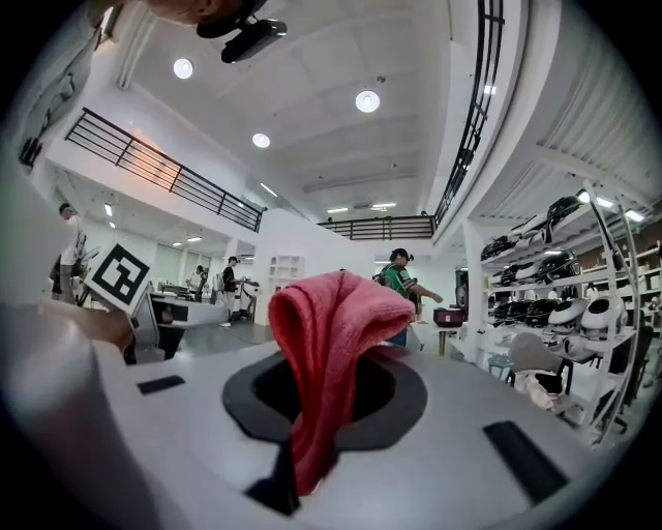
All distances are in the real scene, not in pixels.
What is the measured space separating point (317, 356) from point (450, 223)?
3.810 metres

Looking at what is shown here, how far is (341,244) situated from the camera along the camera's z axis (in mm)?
3892

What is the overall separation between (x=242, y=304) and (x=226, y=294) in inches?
24.89

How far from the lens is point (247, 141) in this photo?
363.1 cm

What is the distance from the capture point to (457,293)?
154.4 centimetres

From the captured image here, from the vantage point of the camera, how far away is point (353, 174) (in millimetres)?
5421

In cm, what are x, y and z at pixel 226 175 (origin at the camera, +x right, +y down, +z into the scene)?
(-307.0, -246.1, 375.1)

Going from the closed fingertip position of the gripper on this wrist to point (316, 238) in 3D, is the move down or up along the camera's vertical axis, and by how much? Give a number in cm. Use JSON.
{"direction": "up", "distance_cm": 59.9}

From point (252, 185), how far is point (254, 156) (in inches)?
42.84

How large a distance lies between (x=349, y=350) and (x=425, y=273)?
5411 millimetres

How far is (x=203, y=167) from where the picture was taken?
307.8 cm

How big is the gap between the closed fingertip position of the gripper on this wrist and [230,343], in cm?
286.4

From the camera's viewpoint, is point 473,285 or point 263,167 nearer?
point 473,285

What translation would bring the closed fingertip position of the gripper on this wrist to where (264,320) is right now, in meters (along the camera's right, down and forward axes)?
(-1.665, 1.490, 3.504)

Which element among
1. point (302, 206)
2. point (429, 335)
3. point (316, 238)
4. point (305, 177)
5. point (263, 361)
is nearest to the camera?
point (263, 361)

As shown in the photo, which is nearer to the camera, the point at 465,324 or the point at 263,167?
the point at 465,324

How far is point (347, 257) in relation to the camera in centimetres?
379.4

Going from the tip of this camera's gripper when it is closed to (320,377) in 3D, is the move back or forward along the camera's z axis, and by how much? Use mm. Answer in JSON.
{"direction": "back", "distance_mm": 40}

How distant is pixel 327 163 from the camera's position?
506.5 centimetres

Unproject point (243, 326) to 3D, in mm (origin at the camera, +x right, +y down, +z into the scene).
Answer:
(-1986, 1539, 3131)

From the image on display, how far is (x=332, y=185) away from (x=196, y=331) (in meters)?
6.383

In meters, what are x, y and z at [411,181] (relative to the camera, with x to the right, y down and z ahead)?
(3.013, -2.902, 5.106)

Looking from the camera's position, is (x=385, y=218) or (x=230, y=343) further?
(x=385, y=218)

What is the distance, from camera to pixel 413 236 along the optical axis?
4.495 metres

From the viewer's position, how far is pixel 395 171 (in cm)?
493.0

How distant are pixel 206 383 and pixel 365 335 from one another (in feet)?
0.255

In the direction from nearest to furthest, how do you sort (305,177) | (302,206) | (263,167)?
(263,167), (305,177), (302,206)
